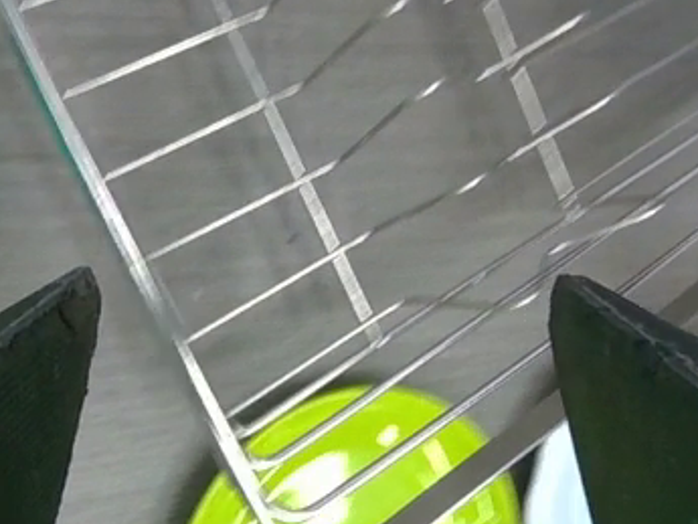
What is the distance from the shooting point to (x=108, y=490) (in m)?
0.297

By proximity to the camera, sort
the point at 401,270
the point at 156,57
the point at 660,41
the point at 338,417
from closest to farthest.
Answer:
the point at 338,417
the point at 156,57
the point at 401,270
the point at 660,41

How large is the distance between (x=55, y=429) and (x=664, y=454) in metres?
0.091

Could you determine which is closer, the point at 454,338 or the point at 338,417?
the point at 338,417

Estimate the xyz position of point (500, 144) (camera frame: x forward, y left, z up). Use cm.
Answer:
(36.4, -7.0, 5.4)

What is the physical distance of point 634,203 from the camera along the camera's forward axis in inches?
15.67

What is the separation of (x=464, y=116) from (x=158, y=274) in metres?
0.152

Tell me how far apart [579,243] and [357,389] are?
0.137 metres

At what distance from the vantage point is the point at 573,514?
37.3 cm

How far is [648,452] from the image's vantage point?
108mm

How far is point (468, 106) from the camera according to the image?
0.356 metres

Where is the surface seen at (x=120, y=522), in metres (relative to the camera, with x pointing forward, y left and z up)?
(0.299, 0.084, -0.095)

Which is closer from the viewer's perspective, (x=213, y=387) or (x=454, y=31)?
(x=213, y=387)

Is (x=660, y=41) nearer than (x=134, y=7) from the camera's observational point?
No

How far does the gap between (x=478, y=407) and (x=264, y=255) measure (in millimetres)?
123

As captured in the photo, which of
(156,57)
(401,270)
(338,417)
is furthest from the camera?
(401,270)

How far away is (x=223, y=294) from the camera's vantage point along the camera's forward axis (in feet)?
1.025

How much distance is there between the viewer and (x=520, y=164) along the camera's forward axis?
0.369 metres

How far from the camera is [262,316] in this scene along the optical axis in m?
0.319

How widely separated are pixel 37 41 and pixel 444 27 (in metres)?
0.172

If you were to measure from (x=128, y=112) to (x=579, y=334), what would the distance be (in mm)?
212

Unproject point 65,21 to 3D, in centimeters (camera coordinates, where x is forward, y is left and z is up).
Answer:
(28.3, 10.3, 8.8)

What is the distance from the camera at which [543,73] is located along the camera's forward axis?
1.222ft
